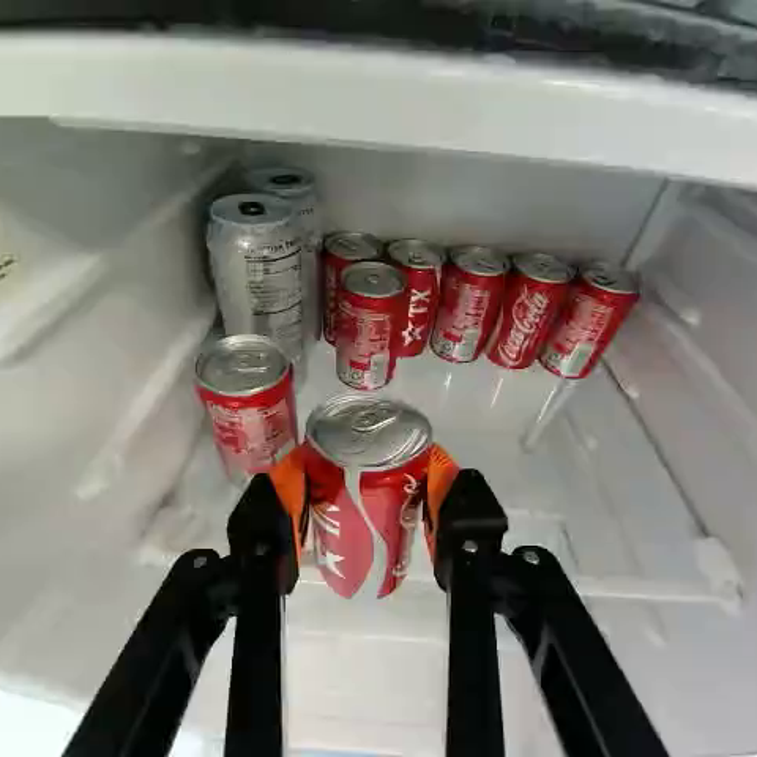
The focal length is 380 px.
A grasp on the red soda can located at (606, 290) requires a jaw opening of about 52 mm.
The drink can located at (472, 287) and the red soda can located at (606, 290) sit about 113 mm from each other.
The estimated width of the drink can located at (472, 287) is 56 mm.
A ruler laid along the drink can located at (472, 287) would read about 109 mm.
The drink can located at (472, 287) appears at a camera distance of 334 mm.
